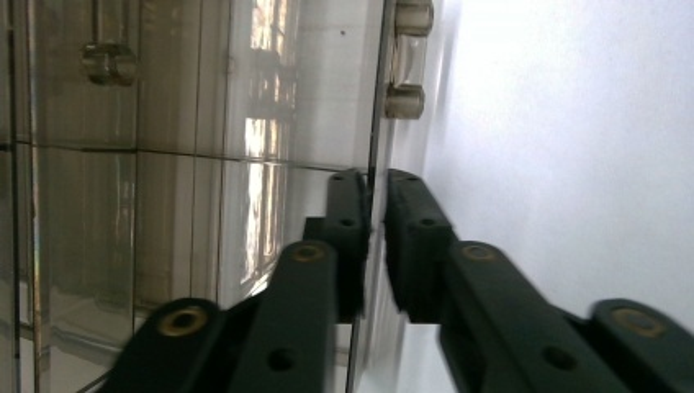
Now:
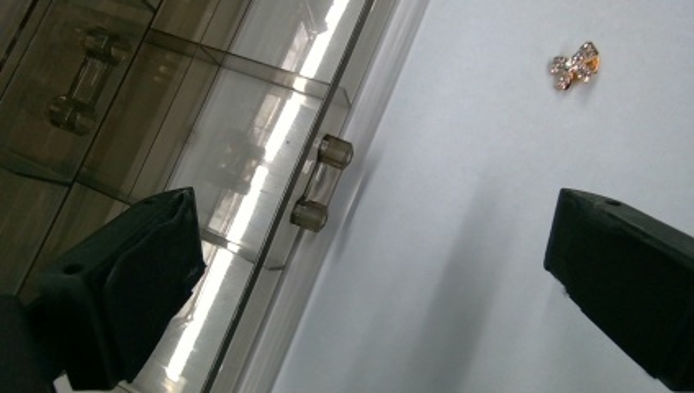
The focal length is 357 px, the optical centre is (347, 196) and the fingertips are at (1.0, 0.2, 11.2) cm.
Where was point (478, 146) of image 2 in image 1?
out of view
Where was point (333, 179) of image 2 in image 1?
[420, 50]
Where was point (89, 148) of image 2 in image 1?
[137, 101]
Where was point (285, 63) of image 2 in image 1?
out of view
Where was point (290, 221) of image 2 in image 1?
[385, 116]
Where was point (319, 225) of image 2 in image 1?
[419, 109]
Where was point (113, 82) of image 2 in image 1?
[134, 4]
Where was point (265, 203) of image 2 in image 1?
[339, 110]
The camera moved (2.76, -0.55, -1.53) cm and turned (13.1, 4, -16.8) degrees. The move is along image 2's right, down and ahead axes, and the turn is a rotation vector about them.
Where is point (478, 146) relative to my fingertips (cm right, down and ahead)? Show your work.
In image 1: out of view, so can't triangulate
Estimated depth ≈ 13.9 cm
Right of the camera = (x - centre x) · depth / focal length = (478 - 347) · 13.9 / 357 = 5.1 cm
Down from the camera = (y - centre y) · depth / focal length = (146 - 196) · 13.9 / 357 = -1.9 cm
From the fingertips = (right, down, depth) - fingertips = (5.1, -1.9, 13.9) - (1.0, 0.2, 11.2) = (4.1, -2.1, 2.7) cm
Between the fingers? no
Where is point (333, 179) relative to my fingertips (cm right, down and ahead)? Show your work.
In image 1: (420, 50)
Lens distortion: small
Corrected for the turn = (420, 50) rotated by (-13.1, -4, 16.8) degrees = (416, 160)
Shift in x = 416 - 333 = 83 px
Pixels from centre = 416 - 347 = 69 px
Depth = (focal length · move right - pixels from centre · move ahead) / shift = (357 · 2.76 - 69 · (-1.53)) / 83 = (985.32 - (-105.57)) / 83 = 1090.89 / 83 = 13.1 cm
Right of the camera = (x - centre x) · depth / focal length = (333 - 347) · 13.1 / 357 = -0.5 cm
Down from the camera = (y - centre y) · depth / focal length = (179 - 196) · 13.1 / 357 = -0.6 cm
From the fingertips = (right, down, depth) - fingertips = (-0.5, -0.6, 13.1) - (1.0, 0.2, 11.2) = (-1.5, -0.8, 1.9) cm
Between the fingers? no
